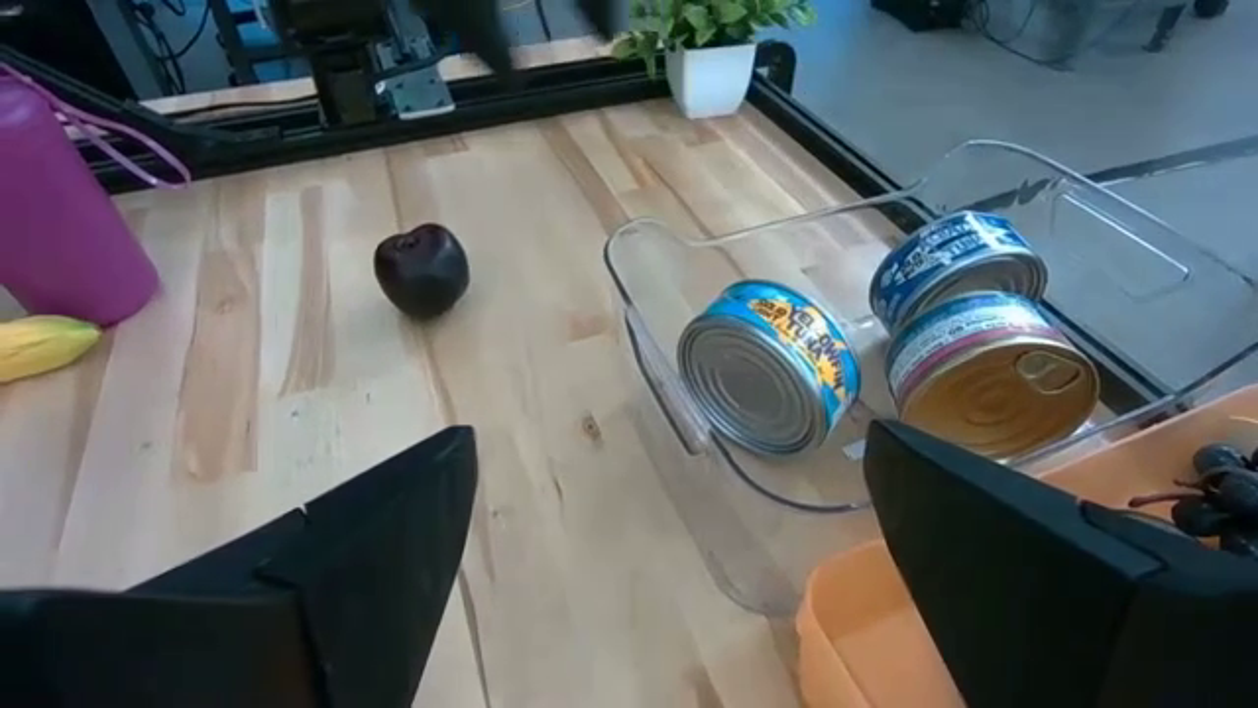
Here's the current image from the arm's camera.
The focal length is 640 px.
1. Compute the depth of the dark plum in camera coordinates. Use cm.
38.1cm
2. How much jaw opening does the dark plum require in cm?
5.4cm
